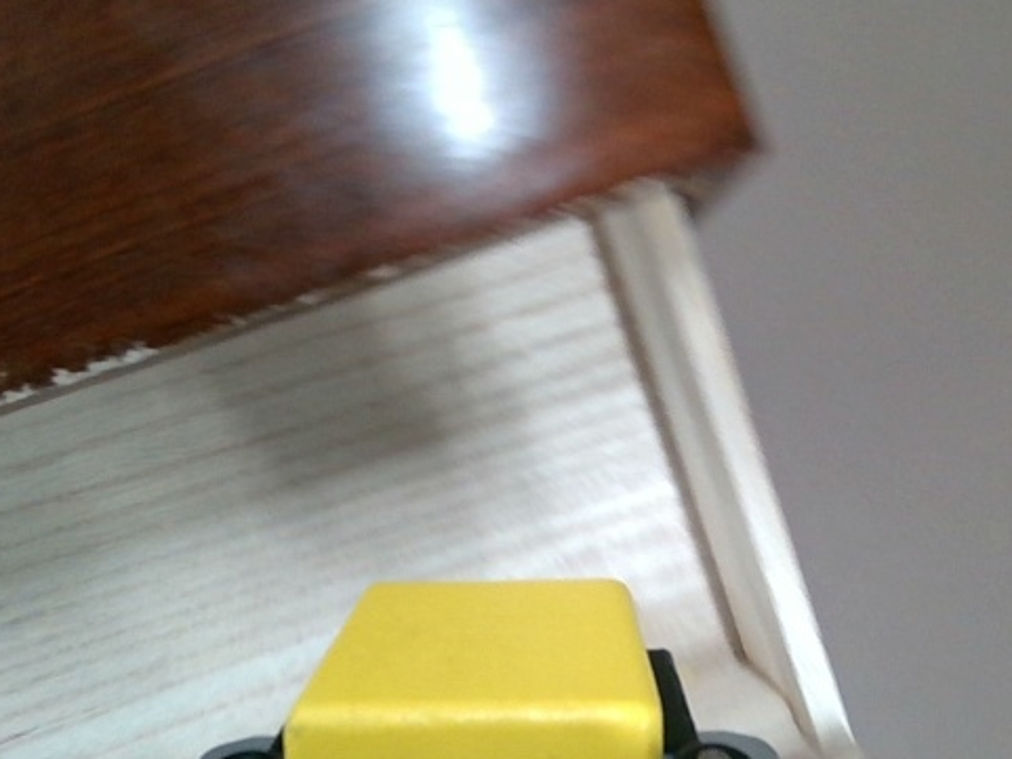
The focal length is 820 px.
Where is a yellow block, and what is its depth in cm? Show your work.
Position in the image: (474, 734)
Edges: (285, 736), (661, 736)
Size in pixels = 661 - 285 = 376 px
Real size: about 5.0 cm
Depth = focal length * real size / size in pixels = 820 * 5.0 / 376 = 10.9 cm
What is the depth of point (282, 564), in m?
0.255
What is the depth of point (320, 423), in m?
0.256
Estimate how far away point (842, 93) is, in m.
0.377
